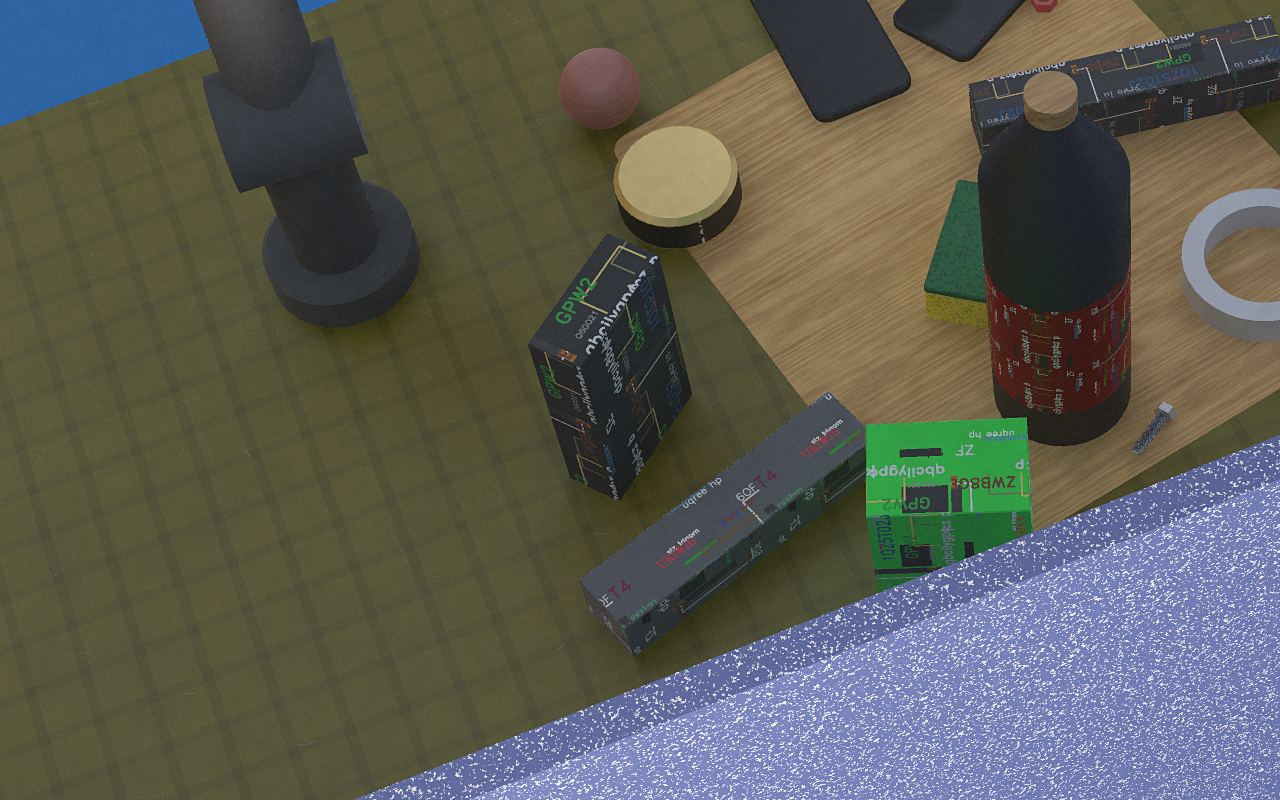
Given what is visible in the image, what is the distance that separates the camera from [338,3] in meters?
2.167

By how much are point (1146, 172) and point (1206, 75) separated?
0.248 feet

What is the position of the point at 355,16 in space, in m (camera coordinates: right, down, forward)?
(-0.208, -0.280, 2.158)

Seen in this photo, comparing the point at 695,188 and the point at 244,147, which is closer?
the point at 244,147

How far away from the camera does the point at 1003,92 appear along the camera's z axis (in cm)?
198.2

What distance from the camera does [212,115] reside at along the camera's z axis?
6.082 feet

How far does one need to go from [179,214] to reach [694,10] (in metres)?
0.394

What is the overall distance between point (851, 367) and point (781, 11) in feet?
0.986

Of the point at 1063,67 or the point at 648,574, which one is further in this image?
the point at 1063,67

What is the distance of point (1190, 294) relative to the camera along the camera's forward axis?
1.915m

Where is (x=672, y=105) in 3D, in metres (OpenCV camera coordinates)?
(0.023, -0.207, 2.073)

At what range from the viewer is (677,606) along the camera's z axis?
1838 mm

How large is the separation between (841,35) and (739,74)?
0.077m

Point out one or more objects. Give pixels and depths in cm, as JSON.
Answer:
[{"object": "box", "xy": [728, 525], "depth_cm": 184.1}, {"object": "bolt", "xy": [1154, 427], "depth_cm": 187.0}]

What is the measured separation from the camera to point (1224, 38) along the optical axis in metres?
1.980

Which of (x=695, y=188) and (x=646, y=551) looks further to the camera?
(x=695, y=188)

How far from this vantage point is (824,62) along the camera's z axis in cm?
206.3

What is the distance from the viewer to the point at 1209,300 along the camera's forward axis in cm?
189.6
